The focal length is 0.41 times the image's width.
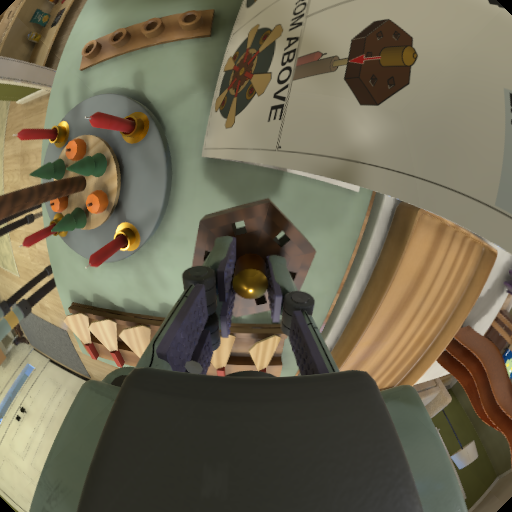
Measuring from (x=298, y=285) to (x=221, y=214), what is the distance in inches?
3.05

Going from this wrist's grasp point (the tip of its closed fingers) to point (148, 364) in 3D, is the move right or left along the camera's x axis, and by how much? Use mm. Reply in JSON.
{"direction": "left", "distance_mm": 28}

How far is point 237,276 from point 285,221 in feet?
0.158

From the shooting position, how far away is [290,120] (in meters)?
0.095

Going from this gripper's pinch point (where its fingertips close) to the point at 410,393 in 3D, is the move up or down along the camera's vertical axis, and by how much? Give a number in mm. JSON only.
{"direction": "down", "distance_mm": 17}

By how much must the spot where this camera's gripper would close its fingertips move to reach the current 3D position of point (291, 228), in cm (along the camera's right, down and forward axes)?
(2.7, -3.3, 0.8)

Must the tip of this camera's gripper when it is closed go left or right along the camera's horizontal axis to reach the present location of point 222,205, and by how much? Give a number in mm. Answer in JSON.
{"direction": "left", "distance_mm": 36}

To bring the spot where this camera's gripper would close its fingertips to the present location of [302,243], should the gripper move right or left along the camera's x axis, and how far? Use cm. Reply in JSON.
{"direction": "right", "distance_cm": 3.6}

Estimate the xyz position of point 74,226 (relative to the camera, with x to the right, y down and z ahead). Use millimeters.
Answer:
(-209, -34, 179)

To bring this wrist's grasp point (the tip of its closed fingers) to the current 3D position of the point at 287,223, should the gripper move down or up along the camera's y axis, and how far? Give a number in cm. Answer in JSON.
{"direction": "up", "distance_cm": 3.7}

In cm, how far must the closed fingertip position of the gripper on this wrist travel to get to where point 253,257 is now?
1.7

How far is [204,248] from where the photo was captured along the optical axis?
14.5cm

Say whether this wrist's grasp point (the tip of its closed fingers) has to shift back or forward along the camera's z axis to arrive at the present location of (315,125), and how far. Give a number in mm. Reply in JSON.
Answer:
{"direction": "back", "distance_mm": 49}

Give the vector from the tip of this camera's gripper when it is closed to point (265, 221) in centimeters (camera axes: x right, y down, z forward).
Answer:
(1.0, -3.8, 0.6)

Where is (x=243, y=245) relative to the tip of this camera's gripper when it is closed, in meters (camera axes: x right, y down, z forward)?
(-0.005, -0.022, 0.013)

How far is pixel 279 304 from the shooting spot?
10.3 centimetres

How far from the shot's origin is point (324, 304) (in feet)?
1.004

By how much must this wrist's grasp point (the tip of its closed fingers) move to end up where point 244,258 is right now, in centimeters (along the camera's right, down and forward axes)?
(-0.4, -1.3, 0.9)

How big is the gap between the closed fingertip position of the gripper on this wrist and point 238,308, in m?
0.046

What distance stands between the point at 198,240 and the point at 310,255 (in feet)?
0.262
